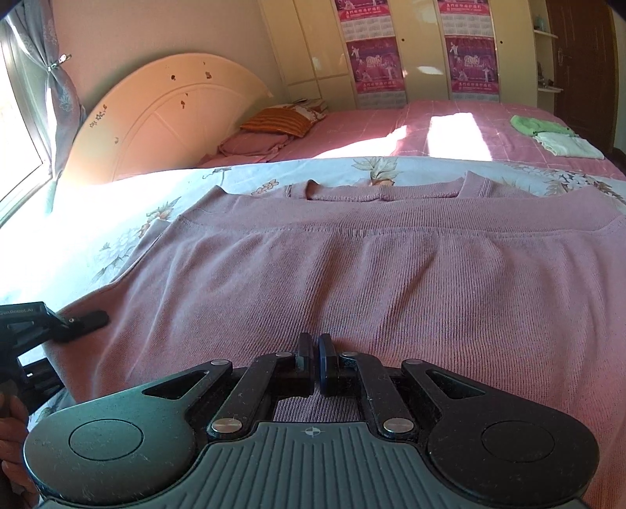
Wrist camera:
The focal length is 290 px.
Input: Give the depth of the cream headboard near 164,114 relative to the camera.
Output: 109.9 cm
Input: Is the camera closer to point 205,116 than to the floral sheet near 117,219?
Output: no
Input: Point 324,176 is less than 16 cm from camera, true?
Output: no
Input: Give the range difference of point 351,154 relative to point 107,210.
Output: 58.3 cm
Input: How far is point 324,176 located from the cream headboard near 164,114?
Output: 123.6 cm
